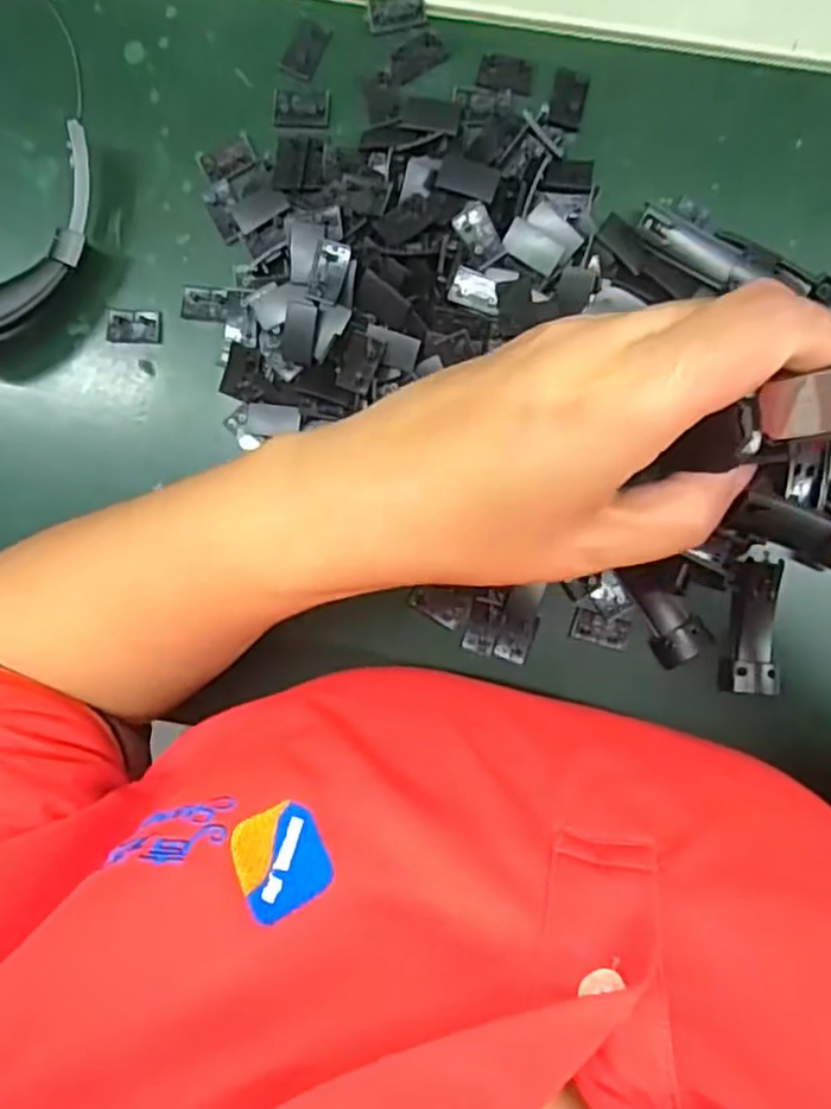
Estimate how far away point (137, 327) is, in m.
0.358
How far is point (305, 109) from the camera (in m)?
0.344
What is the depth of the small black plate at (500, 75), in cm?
34.1
